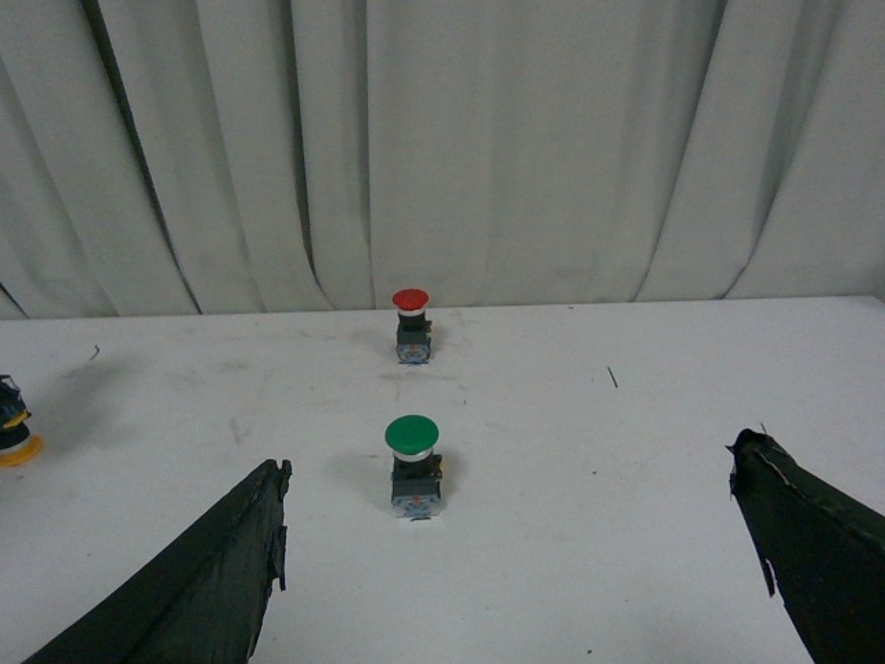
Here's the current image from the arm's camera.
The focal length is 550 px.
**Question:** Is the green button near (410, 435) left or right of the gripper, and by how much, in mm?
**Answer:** left by 32 mm

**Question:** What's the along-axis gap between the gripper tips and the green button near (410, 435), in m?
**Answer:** about 0.227 m

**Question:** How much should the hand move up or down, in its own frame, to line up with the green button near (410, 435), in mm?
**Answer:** down by 184 mm

